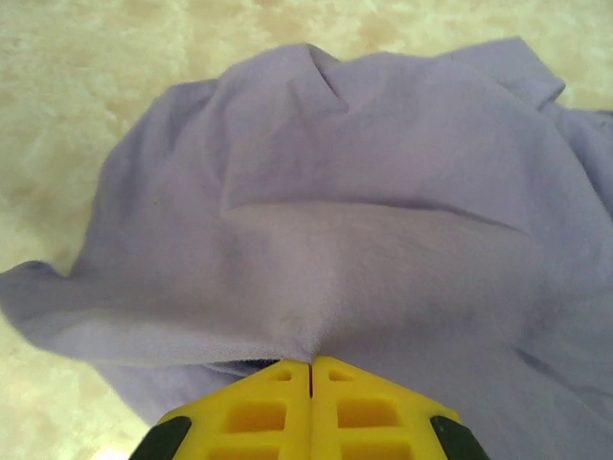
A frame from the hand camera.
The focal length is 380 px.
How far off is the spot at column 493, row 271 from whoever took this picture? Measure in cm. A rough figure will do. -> About 22 cm from the camera.
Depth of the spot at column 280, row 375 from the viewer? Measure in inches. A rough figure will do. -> About 3 in from the camera.
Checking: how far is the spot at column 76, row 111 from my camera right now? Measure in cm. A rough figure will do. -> Estimated at 37 cm.
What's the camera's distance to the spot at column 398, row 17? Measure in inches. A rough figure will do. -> About 15 in.
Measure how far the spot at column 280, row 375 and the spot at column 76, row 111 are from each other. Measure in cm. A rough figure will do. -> 40 cm or so.
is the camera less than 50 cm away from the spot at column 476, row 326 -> Yep.
